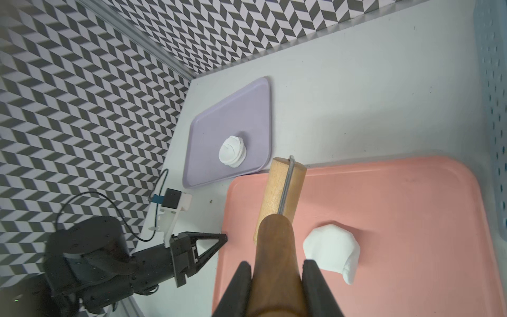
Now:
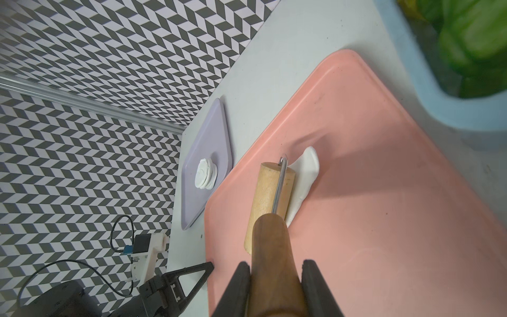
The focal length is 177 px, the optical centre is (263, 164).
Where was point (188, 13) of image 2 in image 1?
out of view
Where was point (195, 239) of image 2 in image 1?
[201, 201]
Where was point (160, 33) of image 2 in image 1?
out of view
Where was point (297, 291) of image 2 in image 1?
on the gripper
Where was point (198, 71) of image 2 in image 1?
[246, 32]
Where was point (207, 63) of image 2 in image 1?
[260, 29]
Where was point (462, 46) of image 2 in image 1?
out of view
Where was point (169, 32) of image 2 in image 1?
out of view
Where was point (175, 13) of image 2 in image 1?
out of view
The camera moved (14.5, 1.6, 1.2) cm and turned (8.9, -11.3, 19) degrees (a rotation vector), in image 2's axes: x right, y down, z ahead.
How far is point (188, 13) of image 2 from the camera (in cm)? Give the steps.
In image 1: out of view, so can't triangulate
Estimated depth ≈ 37.4 cm
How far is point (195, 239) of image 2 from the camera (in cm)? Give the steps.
In image 1: (201, 201)
Lens distortion: small
Without the rotation = (201, 201) rotated by (-8.9, 11.3, -19) degrees = (255, 241)
Parallax in x = 255 - 195 = 60 px
Pixels from centre = 255 - 263 = -8 px
Depth = (focal length × move right - pixels from centre × move ahead) / parallax = (177 × 14.5 - (-8) × 1.2) / 60 = (2566.5 - (-9.6)) / 60 = 2576.1 / 60 = 42.9 cm
